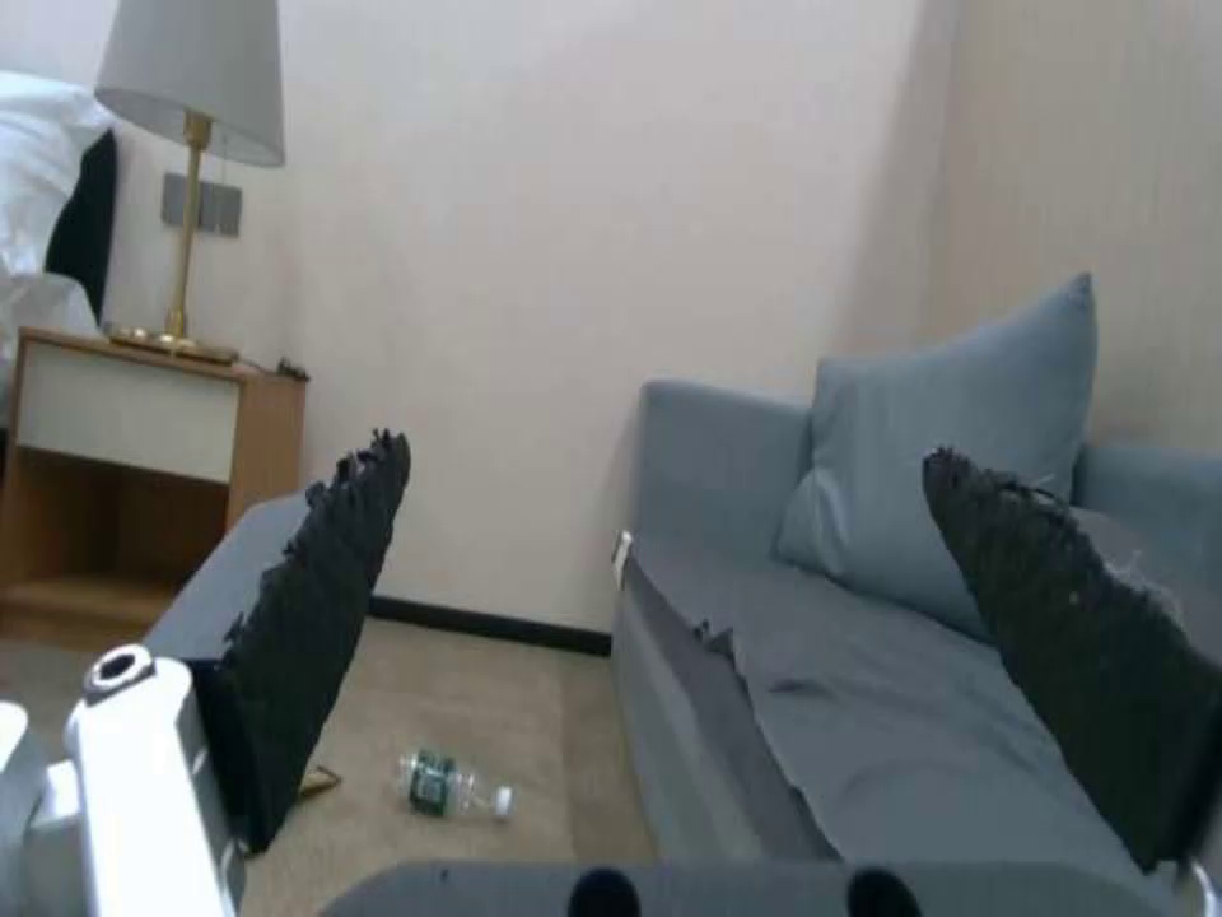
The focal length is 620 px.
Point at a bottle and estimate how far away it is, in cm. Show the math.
Pixel: (439, 787)
Edges: (399, 774), (510, 806)
Size in the image = √((510 - 399)² + (806 - 774)²) = 116 px
Actual size ≈ 17.2 cm
Depth = focal length · actual size / size in the image = 620 · 17.2 / 116 = 91.9 cm
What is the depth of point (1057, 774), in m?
0.568
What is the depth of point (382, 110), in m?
1.574
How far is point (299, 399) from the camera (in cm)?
145.7
